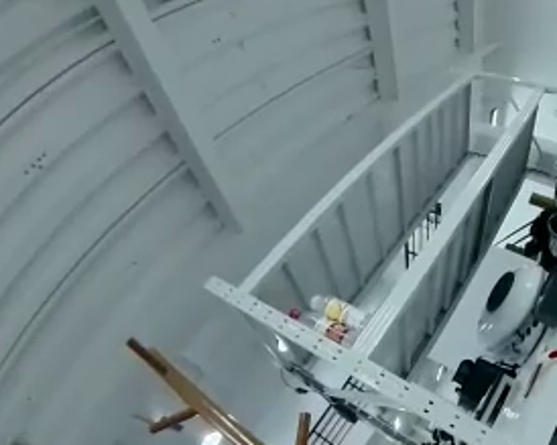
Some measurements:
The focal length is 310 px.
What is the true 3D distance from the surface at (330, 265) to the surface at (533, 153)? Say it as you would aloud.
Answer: Five feet
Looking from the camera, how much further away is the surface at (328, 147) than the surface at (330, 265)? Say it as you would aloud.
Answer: Five feet
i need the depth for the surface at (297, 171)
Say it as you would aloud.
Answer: Eight feet
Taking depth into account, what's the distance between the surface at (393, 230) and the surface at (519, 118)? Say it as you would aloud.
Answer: Three feet
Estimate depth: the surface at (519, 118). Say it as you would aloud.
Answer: Four feet
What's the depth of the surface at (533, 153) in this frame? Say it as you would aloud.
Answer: Five feet
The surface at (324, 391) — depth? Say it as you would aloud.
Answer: Four feet
